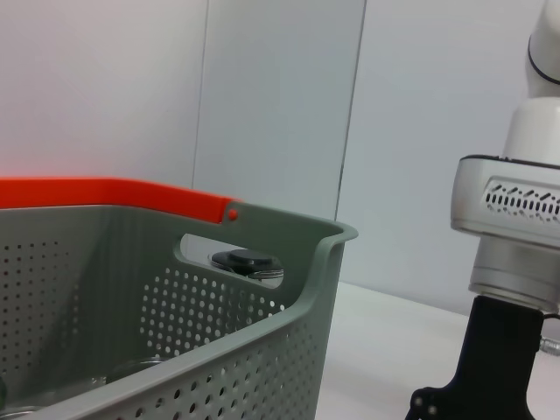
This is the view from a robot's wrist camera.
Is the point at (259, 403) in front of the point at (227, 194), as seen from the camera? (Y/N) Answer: Y
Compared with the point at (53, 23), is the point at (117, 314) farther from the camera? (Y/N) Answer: Y
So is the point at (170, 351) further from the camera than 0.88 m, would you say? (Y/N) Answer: N
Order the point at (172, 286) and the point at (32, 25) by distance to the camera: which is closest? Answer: the point at (32, 25)
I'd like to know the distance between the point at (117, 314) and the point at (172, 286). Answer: roughly 0.059 m
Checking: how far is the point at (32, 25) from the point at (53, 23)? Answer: roughly 0.019 m
